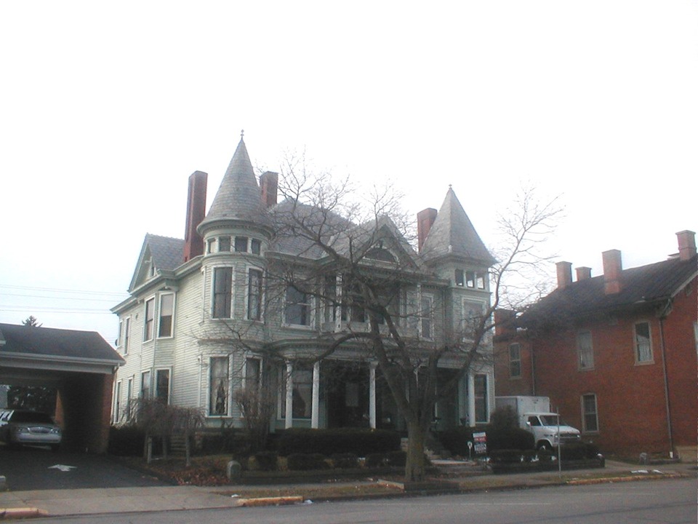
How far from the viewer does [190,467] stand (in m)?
22.7

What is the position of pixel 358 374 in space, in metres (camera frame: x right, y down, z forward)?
(0.46, 5.23, 33.06)

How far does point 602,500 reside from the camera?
16406 mm

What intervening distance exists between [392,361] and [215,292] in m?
9.83

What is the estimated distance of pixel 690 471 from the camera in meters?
26.6

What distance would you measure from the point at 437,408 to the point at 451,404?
86cm

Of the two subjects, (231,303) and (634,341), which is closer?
(231,303)

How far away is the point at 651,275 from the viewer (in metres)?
37.0

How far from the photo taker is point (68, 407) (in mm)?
34750

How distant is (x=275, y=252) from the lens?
28.7m

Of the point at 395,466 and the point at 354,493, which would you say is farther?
the point at 395,466

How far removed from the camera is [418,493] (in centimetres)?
1969

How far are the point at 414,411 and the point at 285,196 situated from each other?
25.2ft

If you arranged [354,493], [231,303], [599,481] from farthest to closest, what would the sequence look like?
[231,303]
[599,481]
[354,493]

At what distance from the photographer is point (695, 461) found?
3112 centimetres

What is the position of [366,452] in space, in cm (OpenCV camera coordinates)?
(66, 734, 2741)

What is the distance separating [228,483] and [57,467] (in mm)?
6484

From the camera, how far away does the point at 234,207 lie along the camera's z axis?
30562 mm

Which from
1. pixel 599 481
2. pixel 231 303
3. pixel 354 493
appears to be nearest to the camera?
pixel 354 493

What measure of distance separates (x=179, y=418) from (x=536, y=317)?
12861 millimetres

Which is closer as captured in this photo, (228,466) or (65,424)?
(228,466)

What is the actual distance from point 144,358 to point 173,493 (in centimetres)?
1719

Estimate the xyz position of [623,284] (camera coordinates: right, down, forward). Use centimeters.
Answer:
(1460, 118, 3778)
